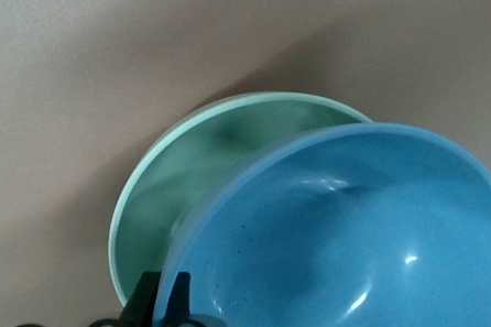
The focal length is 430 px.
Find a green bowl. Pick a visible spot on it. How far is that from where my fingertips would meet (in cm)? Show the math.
Where the fingertips would meet: pixel (161, 298), depth ~ 16.4 cm
Green bowl: pixel (195, 175), depth ~ 20.0 cm
Ahead = object depth - fingertip depth = 20.0 - 16.4 = 3.6 cm
Right of the fingertips ~ 1.4 cm
Down from the fingertips ~ -4.4 cm
Total distance = sqrt(ahead**2 + right**2 + down**2) = sqrt(3.6**2 + 1.4**2 + (-4.4)**2) = 5.9 cm
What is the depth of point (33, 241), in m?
0.227
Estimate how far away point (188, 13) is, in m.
0.198
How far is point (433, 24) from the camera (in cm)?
21.5
